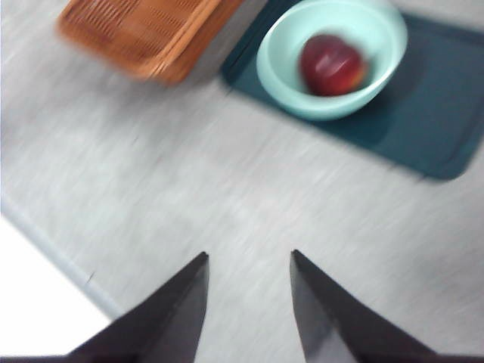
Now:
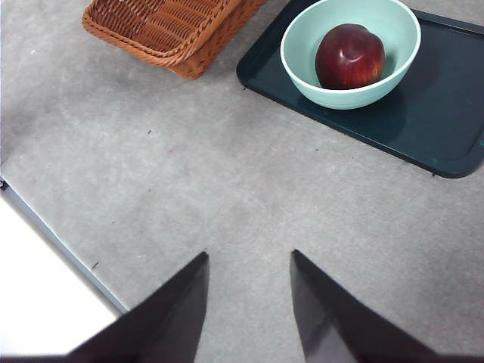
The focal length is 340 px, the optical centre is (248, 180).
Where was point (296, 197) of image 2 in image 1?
[286, 203]
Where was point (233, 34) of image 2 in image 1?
[214, 35]
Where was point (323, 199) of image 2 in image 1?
[312, 204]
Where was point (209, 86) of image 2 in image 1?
[192, 91]
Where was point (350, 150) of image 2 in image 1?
[336, 154]
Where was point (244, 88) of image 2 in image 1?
[228, 93]
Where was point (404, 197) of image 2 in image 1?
[390, 199]
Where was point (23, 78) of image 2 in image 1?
[1, 86]
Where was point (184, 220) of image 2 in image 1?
[177, 230]
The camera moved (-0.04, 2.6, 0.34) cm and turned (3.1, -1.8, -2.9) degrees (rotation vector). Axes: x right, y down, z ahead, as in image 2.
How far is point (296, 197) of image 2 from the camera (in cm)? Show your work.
Same point in image 1: (286, 203)
Lens distortion: small
With the camera's turn undone = (286, 203) rotated by (-3.1, 1.8, 2.9) degrees = (295, 224)
Parallax in y = 224 - 197 = 27 px
Pixels from centre = 224 - 180 = 44 px
Depth = (focal length * move down - pixels from centre * move ahead) / parallax = (340 * 2.6 - 44 * 0.34) / 27 = (884 - 14.96) / 27 = 869.04 / 27 = 32.2 cm
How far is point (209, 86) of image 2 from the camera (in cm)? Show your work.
Same point in image 1: (192, 91)
Lens distortion: small
With the camera's turn undone = (192, 91) rotated by (-3.1, 1.8, 2.9) degrees = (208, 108)
Parallax in y = 108 - 86 = 22 px
Pixels from centre = 108 - 180 = -72 px
Depth = (focal length * move down - pixels from centre * move ahead) / parallax = (340 * 2.6 - (-72) * 0.34) / 22 = (884 - (-24.48)) / 22 = 908.48 / 22 = 41.3 cm
